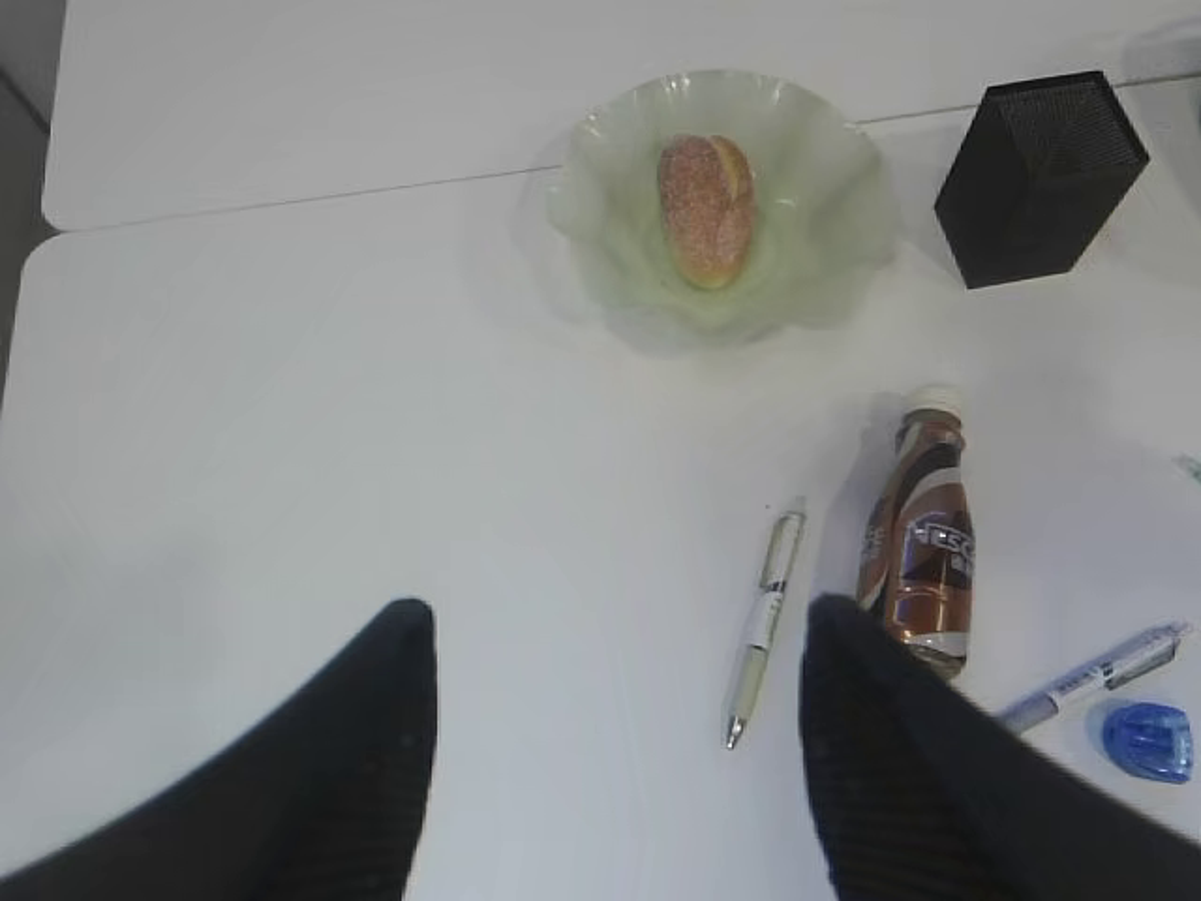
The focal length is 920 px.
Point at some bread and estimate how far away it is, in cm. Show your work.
Pixel: (706, 192)
Opposite edges: (706, 137), (706, 288)
Span in the image = 288 - 137 = 151 px
Actual span: about 9.6 cm
Depth = focal length * actual span / span in the image = 920 * 9.6 / 151 = 58.5 cm
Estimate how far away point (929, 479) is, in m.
0.50
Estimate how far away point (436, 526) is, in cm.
55.3
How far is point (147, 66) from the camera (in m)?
0.73
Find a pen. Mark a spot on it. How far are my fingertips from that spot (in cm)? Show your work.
Where the fingertips would meet: at (618, 662), depth: about 12.0 cm
Pen: at (790, 526), depth: about 53.7 cm
Ahead = object depth - fingertip depth = 53.7 - 12.0 = 41.7 cm
Right of the fingertips: about 10.8 cm
Down from the fingertips: about 3.1 cm
Distance = sqrt(ahead^2 + right^2 + down^2) = sqrt(41.7^2 + 10.8^2 + 3.1^2) = 43.2 cm
